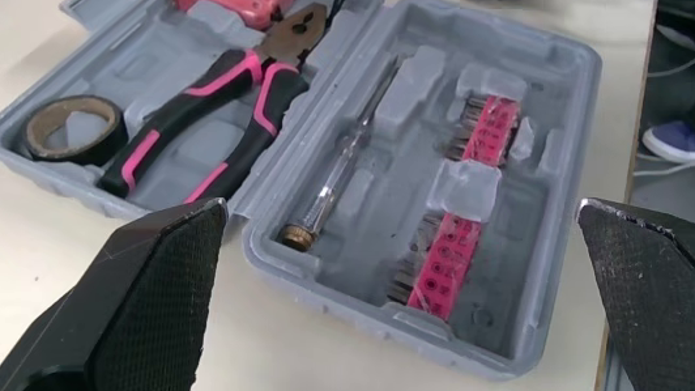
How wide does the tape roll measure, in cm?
4.4 cm.
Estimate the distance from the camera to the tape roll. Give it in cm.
23.9 cm.
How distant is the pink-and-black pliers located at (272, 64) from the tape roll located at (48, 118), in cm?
10.8 cm.
